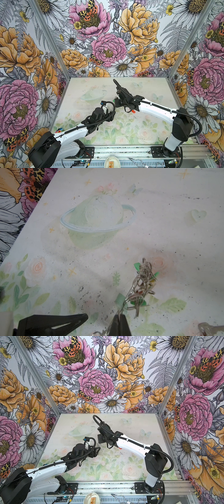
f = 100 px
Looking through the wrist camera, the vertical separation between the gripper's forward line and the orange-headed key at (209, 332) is 11.6 centimeters down.
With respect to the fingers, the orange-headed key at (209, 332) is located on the right.
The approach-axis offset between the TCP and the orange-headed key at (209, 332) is 5.6 centimeters.
